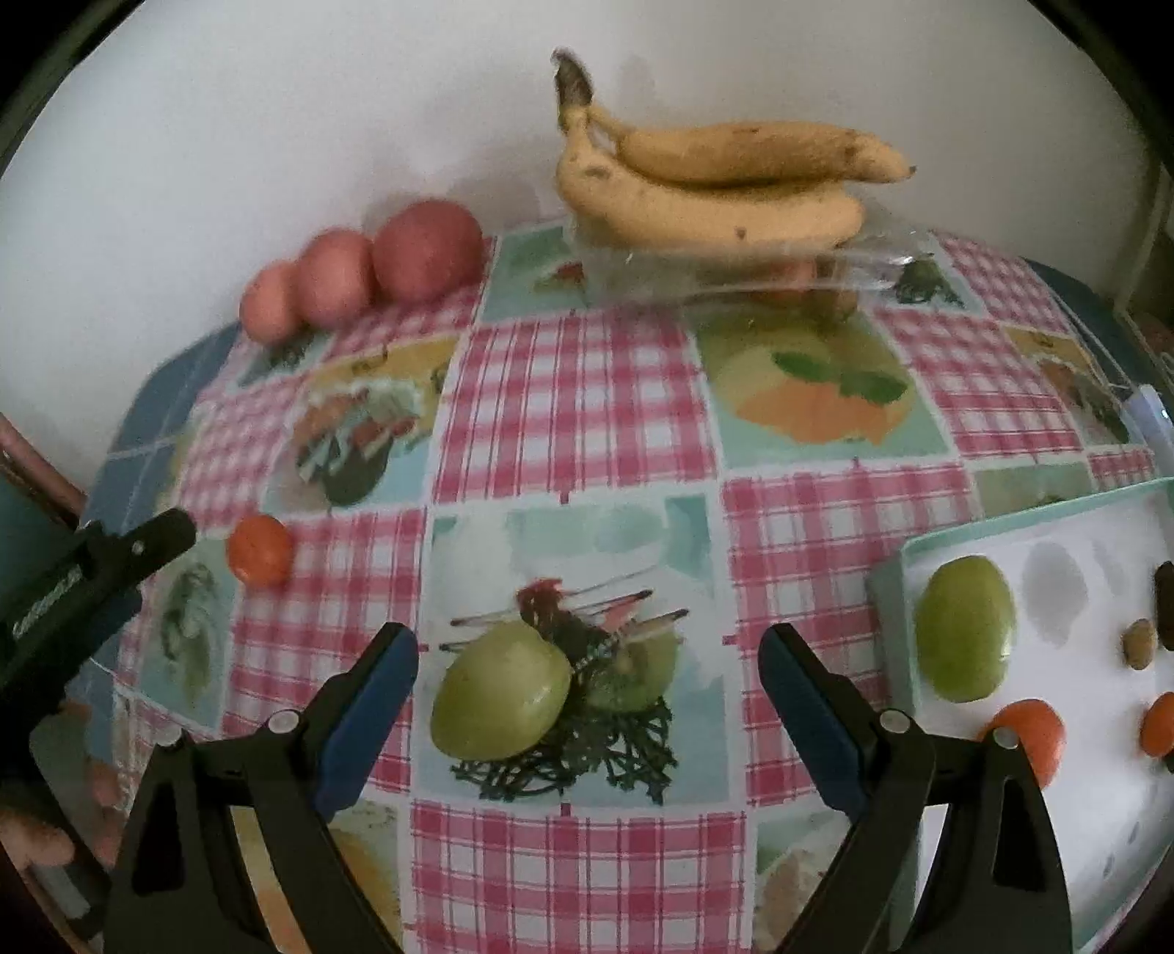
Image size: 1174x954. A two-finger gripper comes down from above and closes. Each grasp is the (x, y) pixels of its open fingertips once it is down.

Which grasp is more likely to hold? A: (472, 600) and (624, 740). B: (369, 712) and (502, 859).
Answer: A

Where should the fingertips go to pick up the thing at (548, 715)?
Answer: [[450, 655], [576, 754]]

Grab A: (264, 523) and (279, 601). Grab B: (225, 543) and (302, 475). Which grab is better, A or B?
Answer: A

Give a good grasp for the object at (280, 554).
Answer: [[266, 508], [277, 620]]

